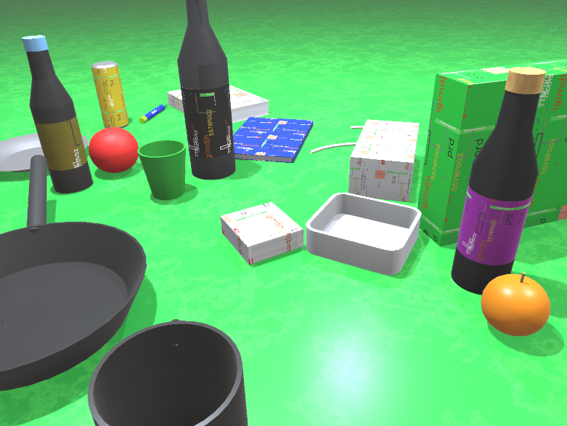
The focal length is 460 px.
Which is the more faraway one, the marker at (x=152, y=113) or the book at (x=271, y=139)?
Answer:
The marker
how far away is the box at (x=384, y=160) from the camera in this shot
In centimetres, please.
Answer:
66.5 cm
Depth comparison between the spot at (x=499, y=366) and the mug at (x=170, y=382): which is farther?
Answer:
The spot at (x=499, y=366)
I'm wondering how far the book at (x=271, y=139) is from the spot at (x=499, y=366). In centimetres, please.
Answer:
59.9 cm
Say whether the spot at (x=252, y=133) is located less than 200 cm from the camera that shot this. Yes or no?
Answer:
Yes
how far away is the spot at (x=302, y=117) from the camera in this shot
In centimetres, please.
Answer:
104.5 cm
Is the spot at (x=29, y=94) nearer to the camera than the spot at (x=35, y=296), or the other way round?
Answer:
The spot at (x=35, y=296)
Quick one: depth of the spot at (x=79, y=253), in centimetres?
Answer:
56.4 cm
